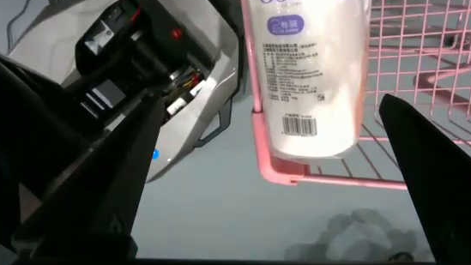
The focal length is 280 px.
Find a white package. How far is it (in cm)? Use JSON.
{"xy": [305, 45], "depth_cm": 18.5}
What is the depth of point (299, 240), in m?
1.194
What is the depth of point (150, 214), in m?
1.190
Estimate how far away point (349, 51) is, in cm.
19.6
